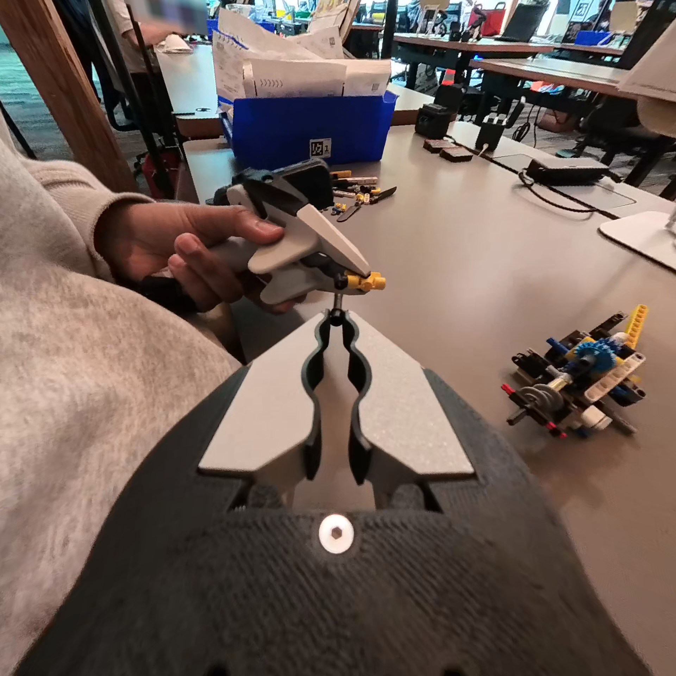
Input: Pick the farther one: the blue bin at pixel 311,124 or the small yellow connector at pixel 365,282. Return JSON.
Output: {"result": "blue bin"}
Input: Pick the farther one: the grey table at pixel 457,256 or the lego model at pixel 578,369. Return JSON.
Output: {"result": "grey table"}
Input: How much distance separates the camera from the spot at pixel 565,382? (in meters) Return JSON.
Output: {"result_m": 0.191}
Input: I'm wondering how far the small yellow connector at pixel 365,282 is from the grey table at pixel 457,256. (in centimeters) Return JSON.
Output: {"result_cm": 23.7}
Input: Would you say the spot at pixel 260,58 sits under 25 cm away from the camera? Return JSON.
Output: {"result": false}
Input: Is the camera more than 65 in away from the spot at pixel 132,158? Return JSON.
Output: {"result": true}
